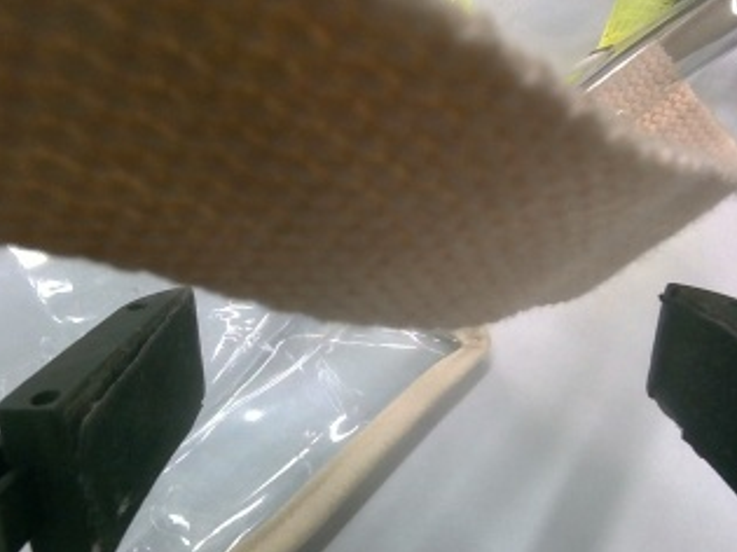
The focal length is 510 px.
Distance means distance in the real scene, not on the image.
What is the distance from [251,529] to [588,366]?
123 millimetres

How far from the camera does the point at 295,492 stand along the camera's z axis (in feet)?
0.45

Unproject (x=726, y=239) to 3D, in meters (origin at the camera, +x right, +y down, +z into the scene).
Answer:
(0.170, -0.017, 0.237)

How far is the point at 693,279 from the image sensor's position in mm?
215

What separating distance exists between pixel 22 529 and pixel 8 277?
0.501ft

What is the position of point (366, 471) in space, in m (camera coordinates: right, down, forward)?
(-0.001, 0.053, 0.137)

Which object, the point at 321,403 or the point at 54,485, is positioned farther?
the point at 321,403

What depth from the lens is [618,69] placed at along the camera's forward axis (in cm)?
11.7

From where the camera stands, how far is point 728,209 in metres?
0.25

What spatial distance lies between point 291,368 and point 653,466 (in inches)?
4.60

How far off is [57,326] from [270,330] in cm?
6.9

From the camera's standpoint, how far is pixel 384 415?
0.481 feet

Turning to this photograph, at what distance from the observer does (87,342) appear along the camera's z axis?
7.3 centimetres

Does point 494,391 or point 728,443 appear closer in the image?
point 728,443

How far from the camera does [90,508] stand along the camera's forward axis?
2.36 inches

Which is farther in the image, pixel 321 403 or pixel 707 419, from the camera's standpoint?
pixel 321 403

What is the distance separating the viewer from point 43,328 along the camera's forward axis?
166 mm
